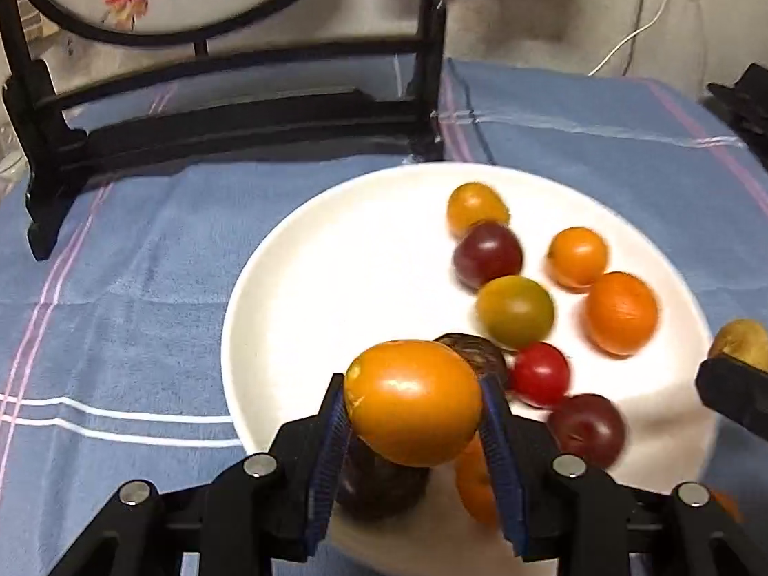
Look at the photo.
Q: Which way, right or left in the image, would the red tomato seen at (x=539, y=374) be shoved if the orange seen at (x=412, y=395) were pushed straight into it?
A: right
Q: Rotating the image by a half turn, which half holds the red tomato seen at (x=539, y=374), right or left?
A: left
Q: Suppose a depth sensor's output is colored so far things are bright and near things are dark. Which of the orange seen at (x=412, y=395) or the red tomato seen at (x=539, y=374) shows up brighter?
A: the red tomato
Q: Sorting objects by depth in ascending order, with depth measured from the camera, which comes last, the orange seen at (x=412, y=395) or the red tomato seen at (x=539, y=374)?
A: the red tomato
